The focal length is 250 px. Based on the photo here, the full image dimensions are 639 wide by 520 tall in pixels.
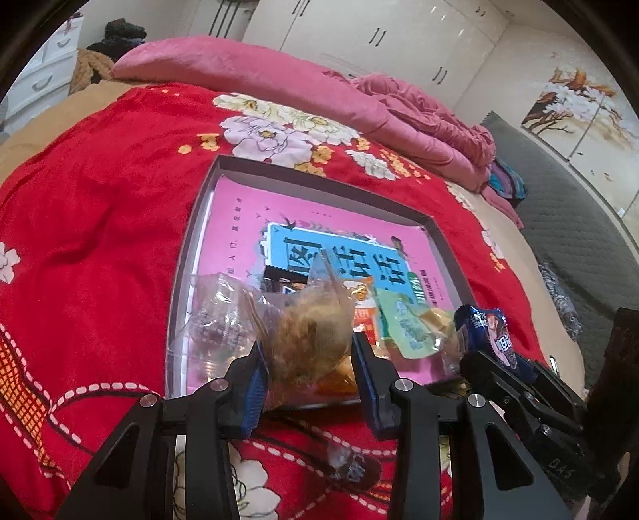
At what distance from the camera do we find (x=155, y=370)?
11.6 centimetres

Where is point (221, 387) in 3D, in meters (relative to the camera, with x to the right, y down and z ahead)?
(-0.032, 0.039, 0.075)

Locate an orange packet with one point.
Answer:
(366,316)

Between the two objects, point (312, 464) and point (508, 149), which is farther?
point (508, 149)

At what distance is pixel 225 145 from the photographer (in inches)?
11.00

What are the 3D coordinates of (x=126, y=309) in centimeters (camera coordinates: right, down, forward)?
(-12.5, 2.3, 12.8)

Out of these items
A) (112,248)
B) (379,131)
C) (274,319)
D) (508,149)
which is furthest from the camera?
(508,149)

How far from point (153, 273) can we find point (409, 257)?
27.4cm

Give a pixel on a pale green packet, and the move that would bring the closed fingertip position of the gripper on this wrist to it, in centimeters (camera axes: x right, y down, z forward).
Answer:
[405,330], offset (8.4, 1.7, 8.0)

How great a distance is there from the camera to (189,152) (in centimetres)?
24.5

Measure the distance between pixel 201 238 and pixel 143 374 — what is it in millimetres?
115

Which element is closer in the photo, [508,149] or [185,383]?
[185,383]

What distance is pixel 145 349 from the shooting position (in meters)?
0.12

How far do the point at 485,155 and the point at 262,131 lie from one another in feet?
3.09

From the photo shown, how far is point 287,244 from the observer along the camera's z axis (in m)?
0.22

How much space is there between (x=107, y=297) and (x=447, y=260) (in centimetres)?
36.8

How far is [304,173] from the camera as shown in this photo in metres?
0.26

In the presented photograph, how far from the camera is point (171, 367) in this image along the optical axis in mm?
106

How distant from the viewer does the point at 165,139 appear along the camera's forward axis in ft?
0.78
